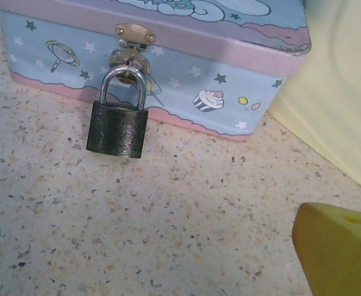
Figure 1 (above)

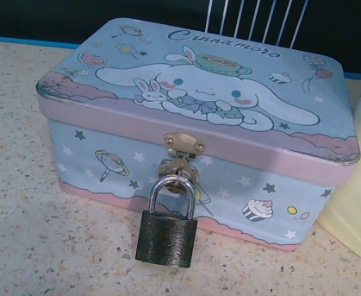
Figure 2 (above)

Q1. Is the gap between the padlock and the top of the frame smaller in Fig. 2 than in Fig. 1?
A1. no

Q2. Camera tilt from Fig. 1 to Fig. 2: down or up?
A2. up

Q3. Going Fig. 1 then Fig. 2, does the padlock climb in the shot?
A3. no

